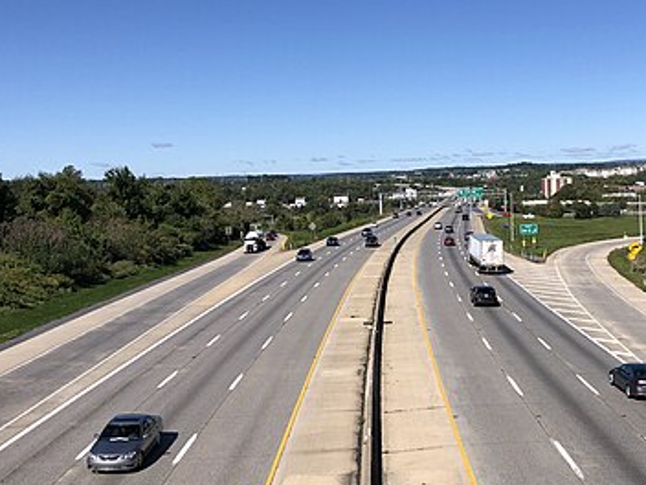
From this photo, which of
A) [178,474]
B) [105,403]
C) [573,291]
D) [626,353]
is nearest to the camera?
[178,474]

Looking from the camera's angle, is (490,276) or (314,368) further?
(490,276)

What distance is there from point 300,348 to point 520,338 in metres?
12.5

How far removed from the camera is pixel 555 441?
23.7 meters

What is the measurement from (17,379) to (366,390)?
17.2 metres

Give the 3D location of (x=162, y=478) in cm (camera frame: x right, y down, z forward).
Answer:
(-464, 692, 2232)

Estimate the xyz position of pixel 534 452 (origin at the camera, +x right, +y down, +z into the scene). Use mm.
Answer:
(6702, 6652, 22704)

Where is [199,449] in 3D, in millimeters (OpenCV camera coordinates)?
(-3975, 6743, 24694)

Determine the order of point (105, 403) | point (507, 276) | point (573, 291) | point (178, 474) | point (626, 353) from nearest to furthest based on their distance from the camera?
point (178, 474) → point (105, 403) → point (626, 353) → point (573, 291) → point (507, 276)

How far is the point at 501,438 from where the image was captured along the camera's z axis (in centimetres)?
2417

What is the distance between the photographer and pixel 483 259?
71863 mm

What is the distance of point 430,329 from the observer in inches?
1733

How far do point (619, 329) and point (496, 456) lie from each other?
24.5 m

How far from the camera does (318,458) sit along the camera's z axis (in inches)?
896

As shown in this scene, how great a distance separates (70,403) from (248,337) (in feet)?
45.3

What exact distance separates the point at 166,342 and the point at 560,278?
3942 cm

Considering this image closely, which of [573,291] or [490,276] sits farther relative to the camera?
[490,276]

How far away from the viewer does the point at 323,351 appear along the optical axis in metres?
38.3

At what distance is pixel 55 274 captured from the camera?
67798 millimetres

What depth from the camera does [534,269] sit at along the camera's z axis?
7531 centimetres

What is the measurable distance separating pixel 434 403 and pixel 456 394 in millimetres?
1676

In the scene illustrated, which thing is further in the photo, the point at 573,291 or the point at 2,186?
the point at 2,186

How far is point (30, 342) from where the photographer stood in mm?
45254
